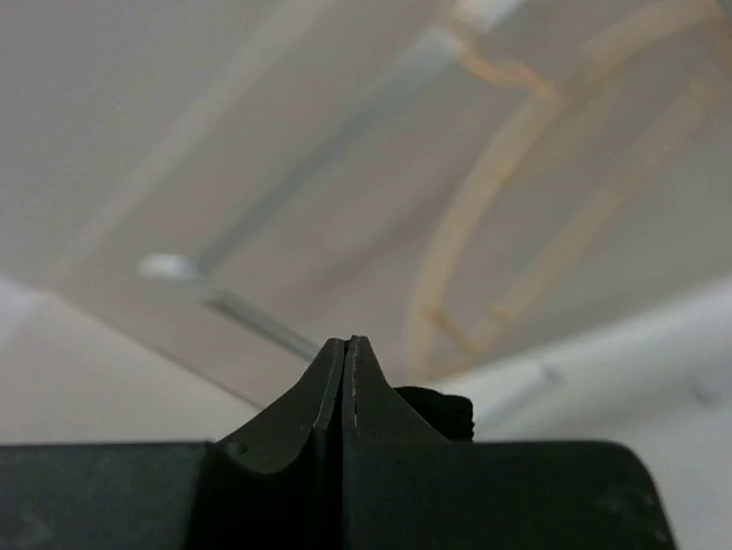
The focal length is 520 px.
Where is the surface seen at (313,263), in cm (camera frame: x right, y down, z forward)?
(-7.3, -1.5, 72.7)

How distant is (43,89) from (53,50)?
5.8 cm

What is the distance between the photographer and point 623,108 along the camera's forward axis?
0.481m

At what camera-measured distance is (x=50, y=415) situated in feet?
2.771

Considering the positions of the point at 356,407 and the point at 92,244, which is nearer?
the point at 356,407

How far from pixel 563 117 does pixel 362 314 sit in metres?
0.415

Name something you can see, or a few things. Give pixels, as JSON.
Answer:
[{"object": "hanger", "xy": [423, 282]}]

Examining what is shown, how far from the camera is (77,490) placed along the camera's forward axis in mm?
32

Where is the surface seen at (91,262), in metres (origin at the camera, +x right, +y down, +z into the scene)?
(-0.436, -0.020, 0.817)

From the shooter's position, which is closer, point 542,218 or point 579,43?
point 579,43

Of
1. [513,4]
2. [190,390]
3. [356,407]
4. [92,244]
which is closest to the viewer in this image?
[356,407]

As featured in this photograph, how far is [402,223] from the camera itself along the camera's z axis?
64.2cm

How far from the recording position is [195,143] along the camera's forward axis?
0.604m

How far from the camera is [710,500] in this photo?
503 millimetres

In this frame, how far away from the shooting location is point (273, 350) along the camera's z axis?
0.921 meters

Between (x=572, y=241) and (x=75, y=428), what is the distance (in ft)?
2.737

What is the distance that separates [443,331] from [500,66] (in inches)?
9.50

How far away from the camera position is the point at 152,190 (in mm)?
672
